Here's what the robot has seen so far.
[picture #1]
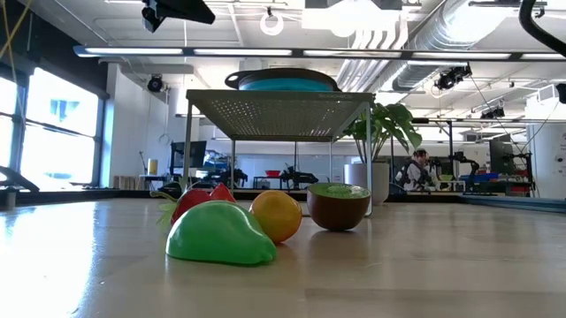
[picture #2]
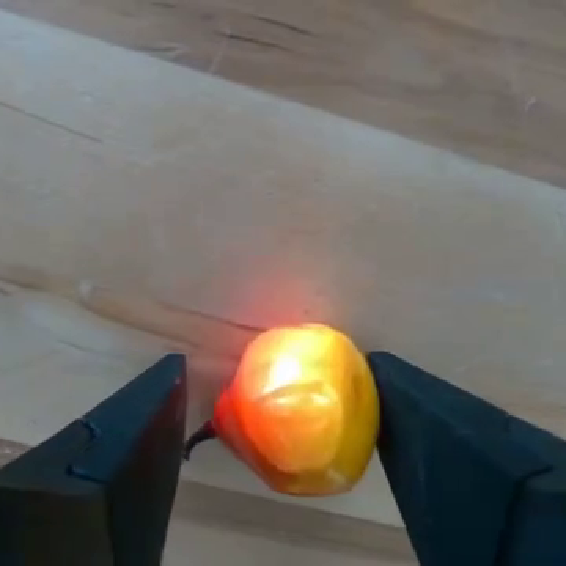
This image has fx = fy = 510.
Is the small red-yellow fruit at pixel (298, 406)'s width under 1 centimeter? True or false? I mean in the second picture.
false
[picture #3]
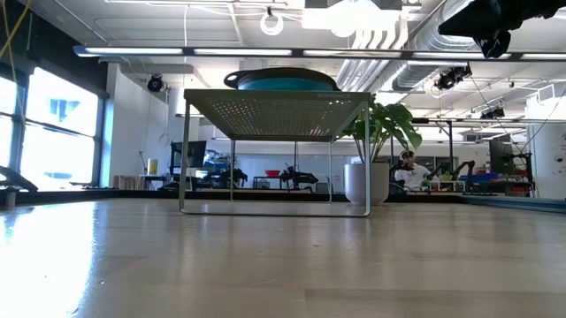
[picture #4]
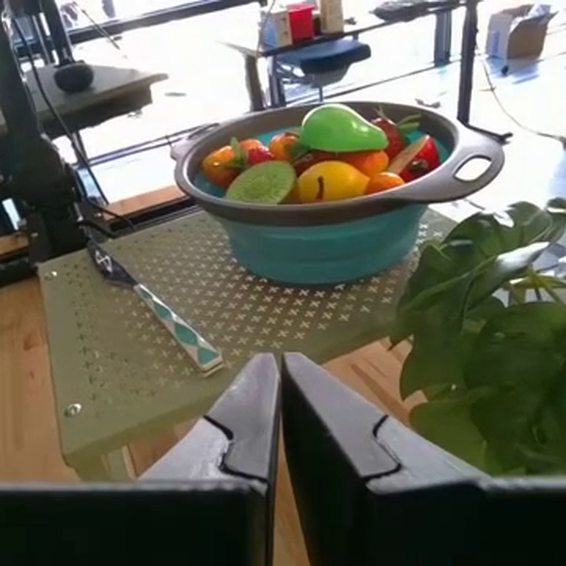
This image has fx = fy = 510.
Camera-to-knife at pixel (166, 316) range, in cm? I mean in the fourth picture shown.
33.8
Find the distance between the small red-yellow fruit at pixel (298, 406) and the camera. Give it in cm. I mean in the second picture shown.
7.9
